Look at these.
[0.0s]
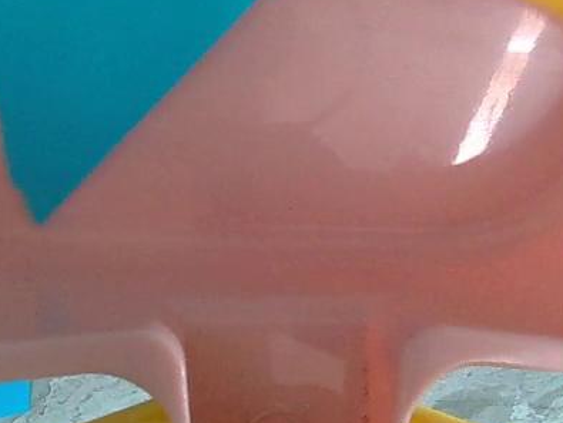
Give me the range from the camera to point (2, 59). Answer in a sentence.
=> Point (2, 59) lies at roughly 0.087 metres from the camera.
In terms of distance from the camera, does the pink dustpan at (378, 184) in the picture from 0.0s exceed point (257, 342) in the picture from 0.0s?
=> yep
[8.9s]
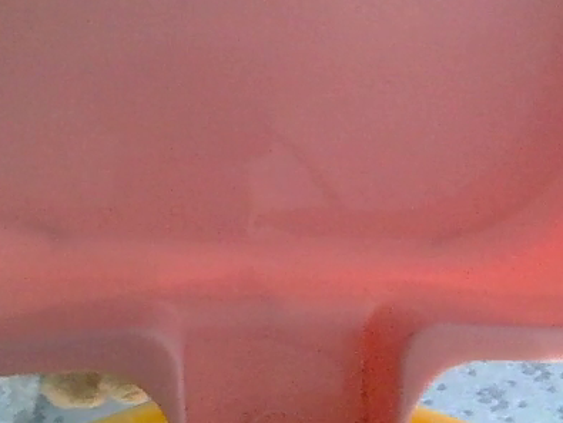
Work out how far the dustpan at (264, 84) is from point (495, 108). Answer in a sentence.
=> The straight-line distance between the dustpan at (264, 84) and point (495, 108) is 0.038 metres.
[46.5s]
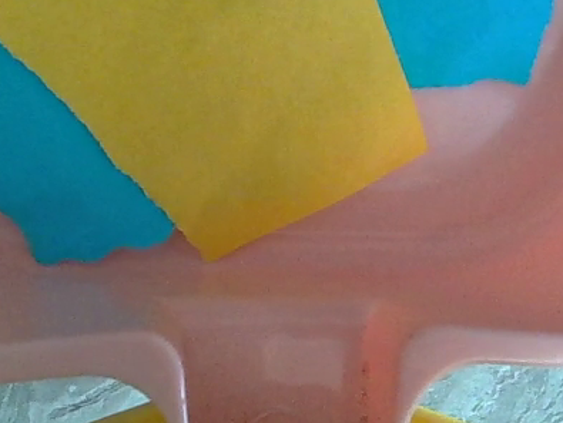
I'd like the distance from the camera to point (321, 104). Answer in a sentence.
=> Relative to the camera, point (321, 104) sits at a depth of 0.088 metres.
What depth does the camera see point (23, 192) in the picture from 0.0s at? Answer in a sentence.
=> The z-distance from the camera to point (23, 192) in the picture from 0.0s is 0.092 metres.
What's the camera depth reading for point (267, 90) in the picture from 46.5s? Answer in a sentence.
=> The distance between the camera and point (267, 90) in the picture from 46.5s comes out to 0.086 metres.
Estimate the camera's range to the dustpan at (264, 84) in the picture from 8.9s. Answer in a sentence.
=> From where the picture was taken, the dustpan at (264, 84) in the picture from 8.9s is about 0.088 metres away.
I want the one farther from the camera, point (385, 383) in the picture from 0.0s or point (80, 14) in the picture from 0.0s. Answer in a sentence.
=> Measured from the camera, the farther of point (385, 383) in the picture from 0.0s and point (80, 14) in the picture from 0.0s is point (80, 14) in the picture from 0.0s.
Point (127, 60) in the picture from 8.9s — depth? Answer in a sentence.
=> The distance between the lens and point (127, 60) in the picture from 8.9s is 0.085 metres.
